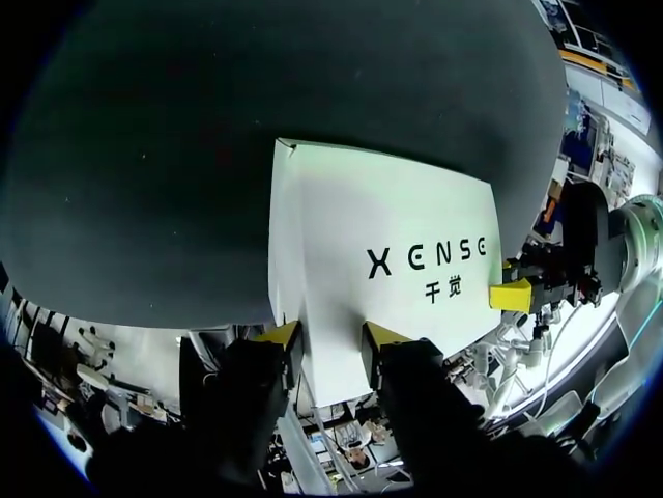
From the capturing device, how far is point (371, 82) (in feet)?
0.415

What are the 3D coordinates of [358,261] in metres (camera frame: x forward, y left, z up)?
(0.106, -0.013, -0.009)

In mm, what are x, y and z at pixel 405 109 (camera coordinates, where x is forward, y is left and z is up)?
(147, -59, 109)

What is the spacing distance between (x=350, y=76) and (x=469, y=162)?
0.167 m

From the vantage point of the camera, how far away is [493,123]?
18.3 cm

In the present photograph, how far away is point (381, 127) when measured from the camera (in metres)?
0.150

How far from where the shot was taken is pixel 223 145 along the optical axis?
11.9 centimetres

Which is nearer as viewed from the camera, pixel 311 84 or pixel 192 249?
pixel 311 84

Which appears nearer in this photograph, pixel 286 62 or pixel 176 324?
pixel 286 62

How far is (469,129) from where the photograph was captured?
0.580 ft

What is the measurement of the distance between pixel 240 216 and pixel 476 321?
206 mm

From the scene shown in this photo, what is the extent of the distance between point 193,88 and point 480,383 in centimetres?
187.8

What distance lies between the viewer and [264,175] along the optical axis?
0.142 meters

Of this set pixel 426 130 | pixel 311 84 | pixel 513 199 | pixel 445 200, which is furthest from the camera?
pixel 513 199

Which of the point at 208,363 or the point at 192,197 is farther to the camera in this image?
the point at 208,363

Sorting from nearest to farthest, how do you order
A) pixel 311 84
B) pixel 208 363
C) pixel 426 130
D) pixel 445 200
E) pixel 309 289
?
pixel 309 289 < pixel 311 84 < pixel 445 200 < pixel 426 130 < pixel 208 363

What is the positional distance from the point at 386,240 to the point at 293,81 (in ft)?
0.381

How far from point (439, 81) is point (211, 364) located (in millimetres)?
1322

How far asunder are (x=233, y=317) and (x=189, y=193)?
5.38 inches

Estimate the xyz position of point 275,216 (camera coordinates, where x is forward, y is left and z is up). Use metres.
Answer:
(0.138, 0.038, 0.018)

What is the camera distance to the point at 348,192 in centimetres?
10.6

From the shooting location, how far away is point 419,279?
4.79 inches

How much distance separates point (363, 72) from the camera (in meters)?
0.120
